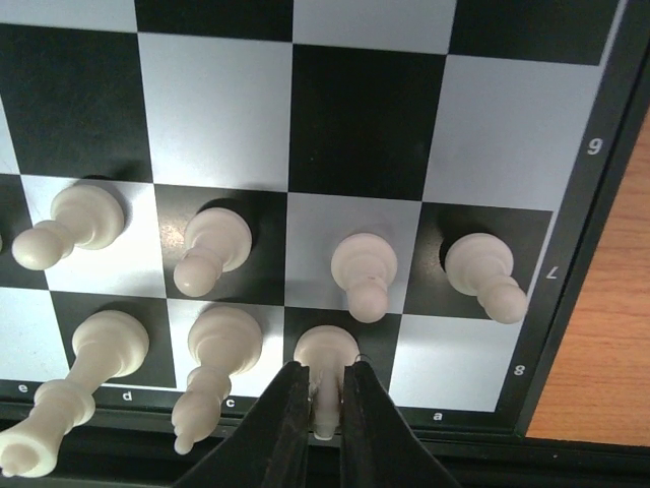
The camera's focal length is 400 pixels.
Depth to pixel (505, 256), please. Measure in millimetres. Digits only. 92
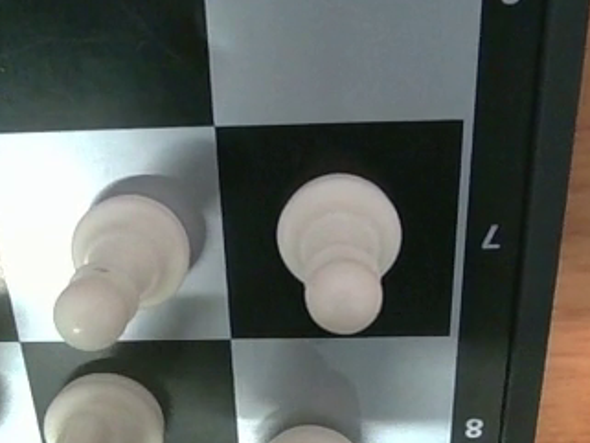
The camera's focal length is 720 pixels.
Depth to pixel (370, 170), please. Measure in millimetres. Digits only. 95
